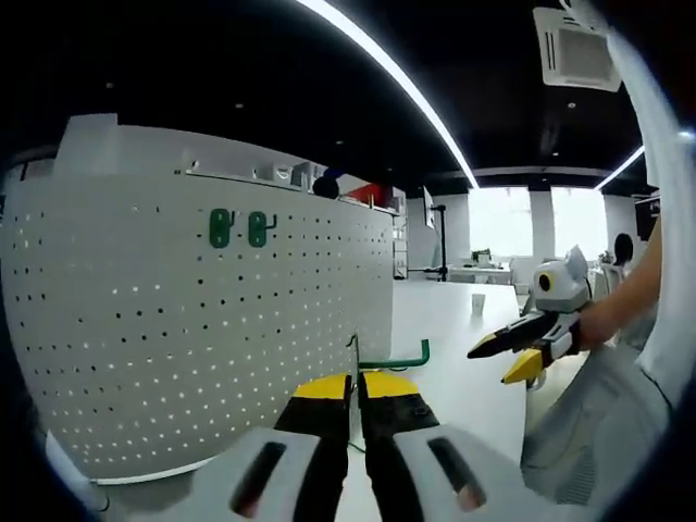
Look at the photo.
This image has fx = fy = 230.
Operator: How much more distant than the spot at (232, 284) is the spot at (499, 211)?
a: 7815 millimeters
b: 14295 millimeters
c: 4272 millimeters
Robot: c
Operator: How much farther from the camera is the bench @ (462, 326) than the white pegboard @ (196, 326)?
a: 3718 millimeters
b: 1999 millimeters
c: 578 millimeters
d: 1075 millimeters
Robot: c
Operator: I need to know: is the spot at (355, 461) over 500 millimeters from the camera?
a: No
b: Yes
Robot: a
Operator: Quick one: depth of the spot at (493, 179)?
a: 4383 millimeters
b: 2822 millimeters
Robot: a
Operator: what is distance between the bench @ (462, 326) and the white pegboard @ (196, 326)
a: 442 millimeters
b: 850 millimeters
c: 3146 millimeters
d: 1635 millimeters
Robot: b
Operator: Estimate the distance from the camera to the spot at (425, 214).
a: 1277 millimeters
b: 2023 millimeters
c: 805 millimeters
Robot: b
